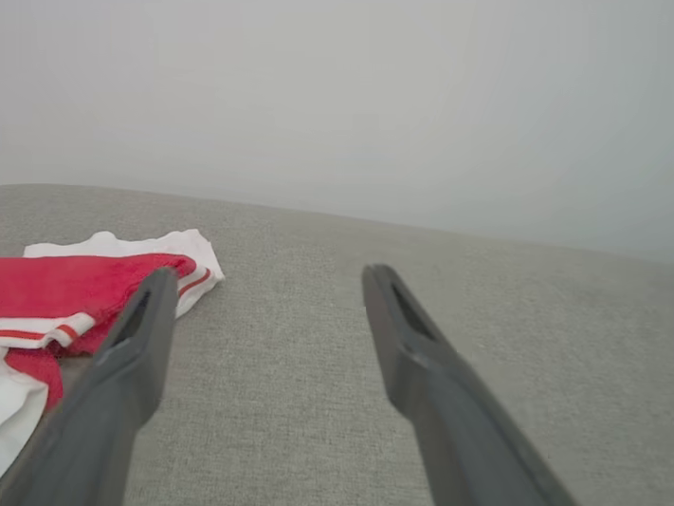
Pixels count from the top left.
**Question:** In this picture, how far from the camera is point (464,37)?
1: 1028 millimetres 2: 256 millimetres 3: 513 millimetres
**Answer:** 3

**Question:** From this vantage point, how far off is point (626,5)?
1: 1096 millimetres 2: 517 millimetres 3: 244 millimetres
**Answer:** 2

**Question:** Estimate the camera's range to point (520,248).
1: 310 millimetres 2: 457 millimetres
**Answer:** 2

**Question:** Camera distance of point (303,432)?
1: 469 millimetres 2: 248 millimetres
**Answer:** 2

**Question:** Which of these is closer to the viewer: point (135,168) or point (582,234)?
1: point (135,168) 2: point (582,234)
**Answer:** 1

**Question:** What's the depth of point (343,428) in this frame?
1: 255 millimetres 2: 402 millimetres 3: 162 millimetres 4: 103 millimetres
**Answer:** 1

